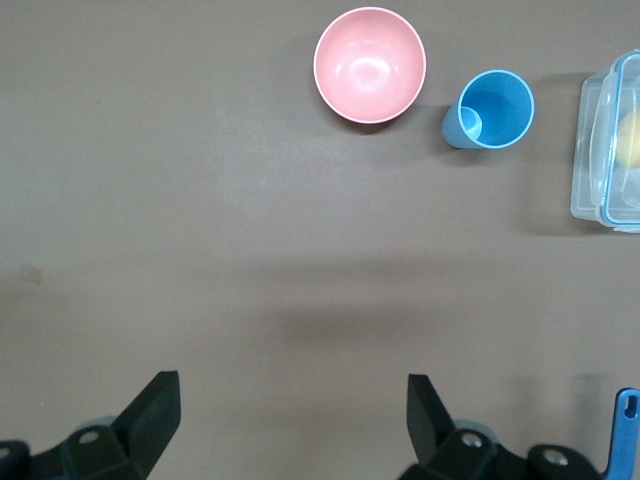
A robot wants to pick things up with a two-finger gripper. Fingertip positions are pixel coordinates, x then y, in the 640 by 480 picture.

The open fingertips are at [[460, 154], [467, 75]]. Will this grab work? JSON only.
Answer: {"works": true}

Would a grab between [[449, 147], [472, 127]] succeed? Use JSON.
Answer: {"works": true}

